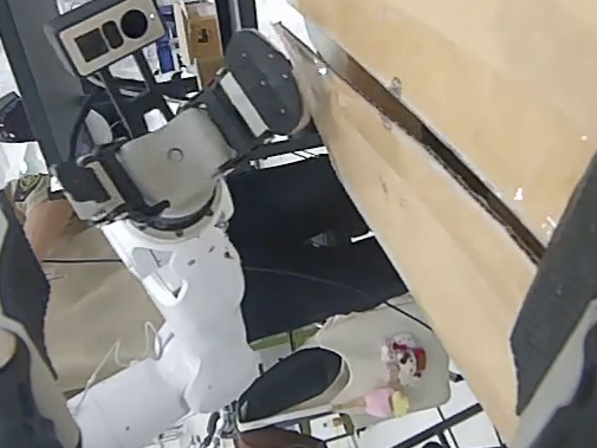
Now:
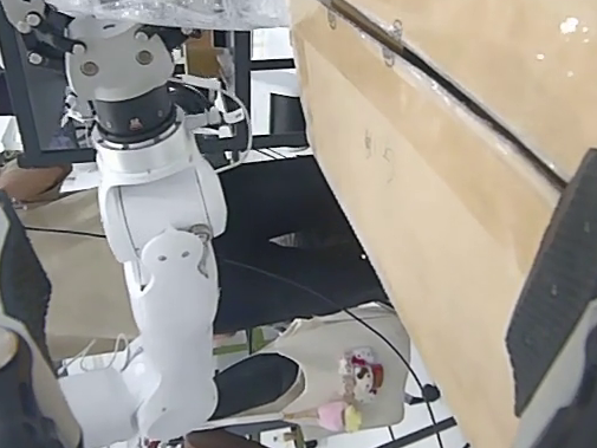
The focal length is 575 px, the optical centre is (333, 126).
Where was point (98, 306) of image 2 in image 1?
[141, 323]
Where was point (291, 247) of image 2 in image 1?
[321, 247]
